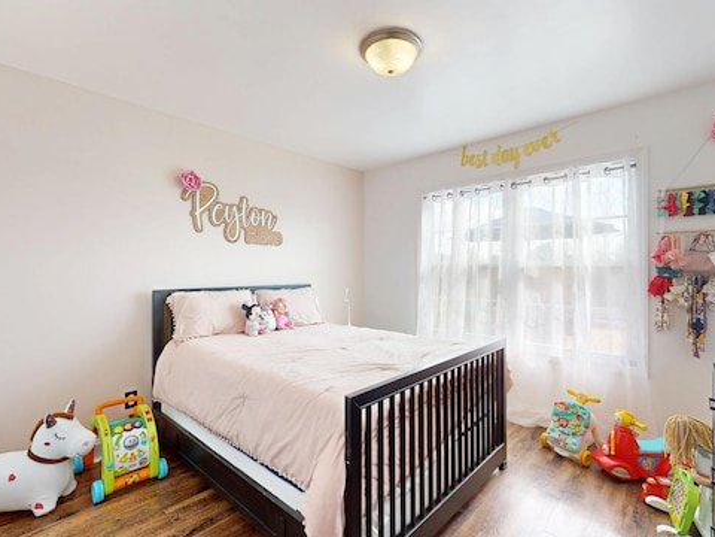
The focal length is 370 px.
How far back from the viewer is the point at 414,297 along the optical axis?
3.75 meters

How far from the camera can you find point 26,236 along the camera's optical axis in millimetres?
2234

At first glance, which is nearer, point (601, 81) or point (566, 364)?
point (601, 81)

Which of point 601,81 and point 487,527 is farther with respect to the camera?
point 601,81

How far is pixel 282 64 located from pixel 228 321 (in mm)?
1754

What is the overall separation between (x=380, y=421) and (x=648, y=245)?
226 cm

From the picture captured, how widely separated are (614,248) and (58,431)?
3548 millimetres

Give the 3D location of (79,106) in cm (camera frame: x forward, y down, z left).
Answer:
(240, -104, 179)

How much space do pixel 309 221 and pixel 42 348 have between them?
2275 mm

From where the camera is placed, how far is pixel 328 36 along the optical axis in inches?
72.1

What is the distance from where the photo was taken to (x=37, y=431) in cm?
192

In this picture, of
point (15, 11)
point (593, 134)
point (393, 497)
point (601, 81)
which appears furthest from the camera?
point (593, 134)

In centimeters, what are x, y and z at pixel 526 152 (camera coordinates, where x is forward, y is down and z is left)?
(296, -95, -139)

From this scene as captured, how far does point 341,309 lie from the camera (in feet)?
13.4

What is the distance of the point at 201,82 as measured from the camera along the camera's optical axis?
91.0 inches

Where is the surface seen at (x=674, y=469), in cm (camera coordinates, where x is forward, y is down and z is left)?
(185, 104, -164)

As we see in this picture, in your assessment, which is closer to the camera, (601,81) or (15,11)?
(15,11)

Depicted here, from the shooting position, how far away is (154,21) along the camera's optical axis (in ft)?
5.75

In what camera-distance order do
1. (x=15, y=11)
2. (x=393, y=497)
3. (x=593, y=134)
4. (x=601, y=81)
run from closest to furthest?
(x=393, y=497)
(x=15, y=11)
(x=601, y=81)
(x=593, y=134)

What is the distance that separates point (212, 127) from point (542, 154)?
2.68 meters

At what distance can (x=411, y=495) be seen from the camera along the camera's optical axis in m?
1.50

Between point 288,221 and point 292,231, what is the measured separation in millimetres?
111

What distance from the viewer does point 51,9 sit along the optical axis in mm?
1687
